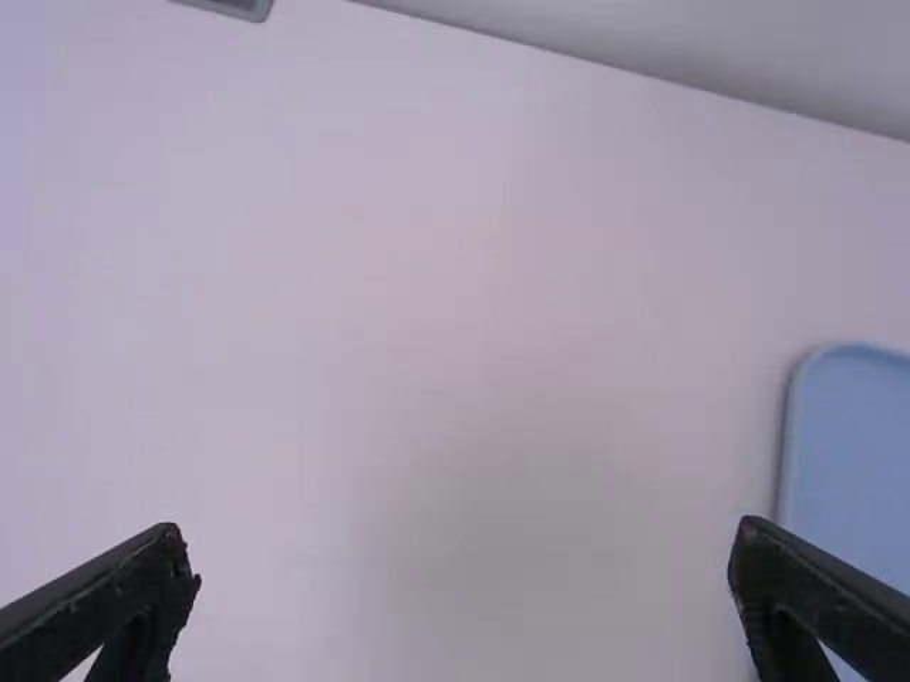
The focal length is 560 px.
sideways move to the blue tray located at [845, 472] = 188 mm to the right.
approach-axis distance from fingertips to the blue tray located at [845, 472] = 146 mm.
